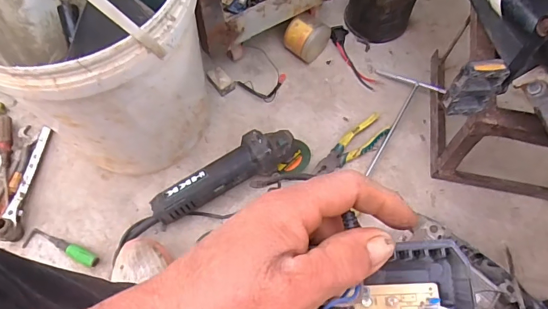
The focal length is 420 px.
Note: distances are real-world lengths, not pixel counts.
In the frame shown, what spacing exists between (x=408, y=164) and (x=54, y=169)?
26.29 inches

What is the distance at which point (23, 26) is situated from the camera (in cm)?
64.2

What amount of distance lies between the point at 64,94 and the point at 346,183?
1.276 feet

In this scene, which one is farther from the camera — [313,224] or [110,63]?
[110,63]

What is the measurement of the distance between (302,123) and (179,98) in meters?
0.284

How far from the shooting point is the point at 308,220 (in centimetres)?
20.9

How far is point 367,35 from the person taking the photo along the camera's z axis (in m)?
0.870

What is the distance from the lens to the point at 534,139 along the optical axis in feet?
1.938

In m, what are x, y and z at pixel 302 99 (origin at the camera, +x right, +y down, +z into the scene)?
(0.058, -0.111, 0.840)

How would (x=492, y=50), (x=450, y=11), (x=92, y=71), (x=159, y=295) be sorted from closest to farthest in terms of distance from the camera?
(x=159, y=295), (x=92, y=71), (x=492, y=50), (x=450, y=11)

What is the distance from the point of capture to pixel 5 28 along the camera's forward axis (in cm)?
61.3

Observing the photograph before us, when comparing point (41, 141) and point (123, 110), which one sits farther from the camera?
point (41, 141)

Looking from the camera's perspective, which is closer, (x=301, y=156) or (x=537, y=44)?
(x=537, y=44)

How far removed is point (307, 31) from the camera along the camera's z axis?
2.656 feet

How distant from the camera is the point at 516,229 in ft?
2.438

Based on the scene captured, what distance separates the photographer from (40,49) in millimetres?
684

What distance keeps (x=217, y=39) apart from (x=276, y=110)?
0.183m

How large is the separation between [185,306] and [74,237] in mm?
618

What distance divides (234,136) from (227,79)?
0.116m

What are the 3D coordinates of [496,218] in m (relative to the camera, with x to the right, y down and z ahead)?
(0.403, 0.115, 0.751)

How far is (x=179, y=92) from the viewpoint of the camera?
61.7 cm

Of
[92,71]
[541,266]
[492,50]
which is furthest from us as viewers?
[541,266]

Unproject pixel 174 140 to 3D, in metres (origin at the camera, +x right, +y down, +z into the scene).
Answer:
(-0.169, -0.024, 0.704)
